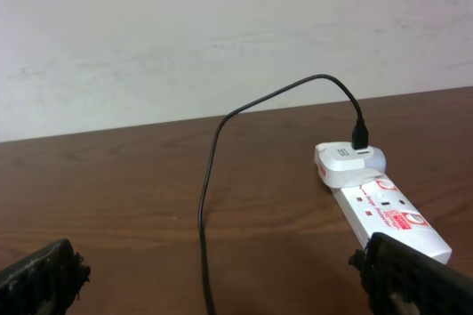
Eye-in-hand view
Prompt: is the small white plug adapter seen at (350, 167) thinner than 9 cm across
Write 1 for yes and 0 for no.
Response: 1

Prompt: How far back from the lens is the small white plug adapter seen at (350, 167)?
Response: ~31.7 cm.

